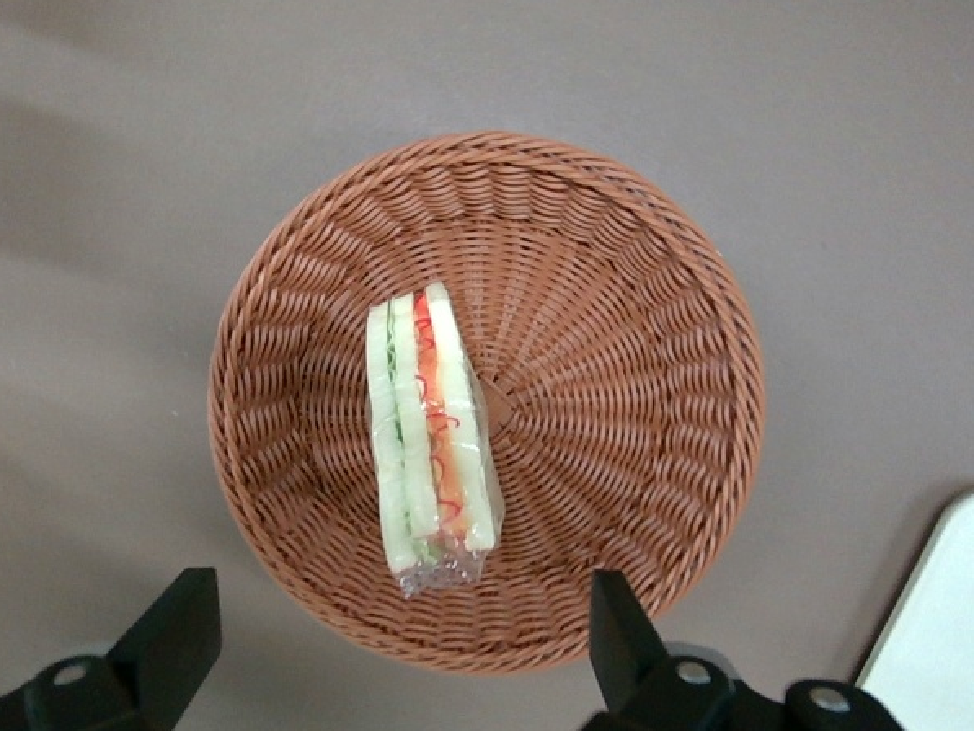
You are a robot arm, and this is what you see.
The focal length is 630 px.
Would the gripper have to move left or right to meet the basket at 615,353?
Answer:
Right.
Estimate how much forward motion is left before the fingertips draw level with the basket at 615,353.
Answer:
0.206 metres.
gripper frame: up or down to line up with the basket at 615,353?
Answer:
Up.
